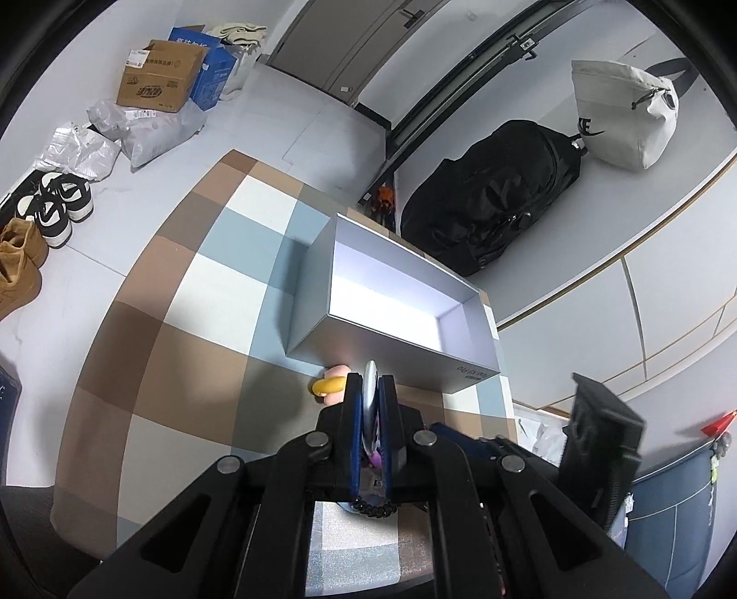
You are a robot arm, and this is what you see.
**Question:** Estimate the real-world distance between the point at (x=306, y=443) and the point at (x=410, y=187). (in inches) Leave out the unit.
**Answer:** 49.0

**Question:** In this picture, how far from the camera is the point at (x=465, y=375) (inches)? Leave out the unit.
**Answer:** 9.3

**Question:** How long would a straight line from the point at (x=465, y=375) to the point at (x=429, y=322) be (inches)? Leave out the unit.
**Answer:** 3.7

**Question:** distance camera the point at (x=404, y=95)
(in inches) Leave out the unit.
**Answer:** 71.2

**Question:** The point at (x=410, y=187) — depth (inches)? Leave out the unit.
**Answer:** 45.3

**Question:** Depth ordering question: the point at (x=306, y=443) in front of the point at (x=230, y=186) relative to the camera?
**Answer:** yep

